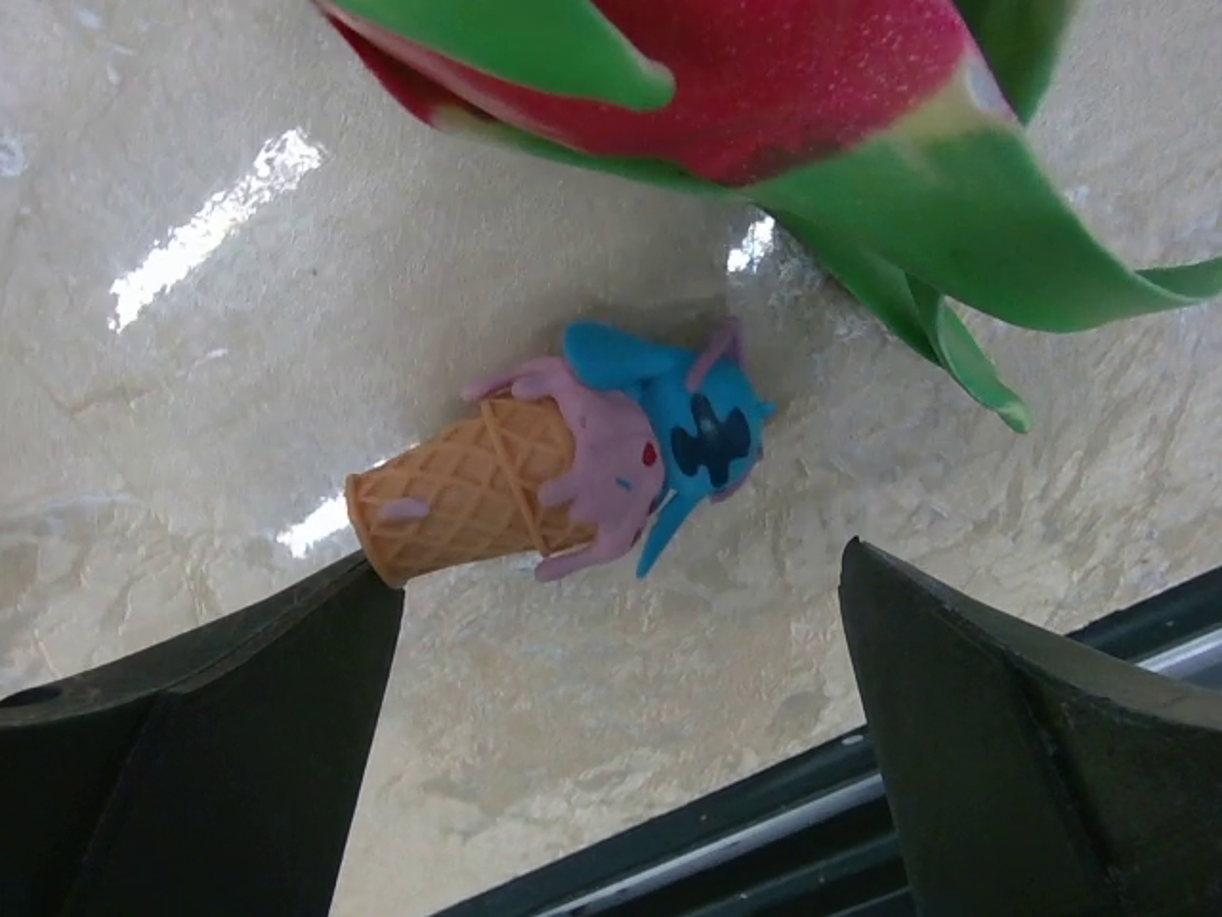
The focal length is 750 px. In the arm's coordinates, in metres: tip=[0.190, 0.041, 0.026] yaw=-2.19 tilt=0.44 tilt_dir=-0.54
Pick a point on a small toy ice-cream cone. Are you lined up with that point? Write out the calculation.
Small toy ice-cream cone: pixel (455, 501)
Where the gripper would land: (619, 560)
Error right in the image ~ -0.025 m
Error up in the image ~ 0.024 m
Image right, in the arm's axes = (cos(yaw), sin(yaw)) = (cos(-2.19), sin(-2.19)) = (-0.580, -0.814)
Image up, in the arm's axes = (-sin(yaw), cos(yaw)) = (0.814, -0.580)
Move = error right * image right + error up * image up = -0.025 * (-0.580, -0.814) + 0.024 * (0.814, -0.580) = (0.034, 0.006) m
Goal = tip + move = (0.190, 0.041) + (0.034, 0.006) = (0.224, 0.047) m
Distance to move = sqrt(0.034**2 + 0.006**2) = 0.035 m
Lined up (within 0.02 m)? 0.035 >= 0.02, so no
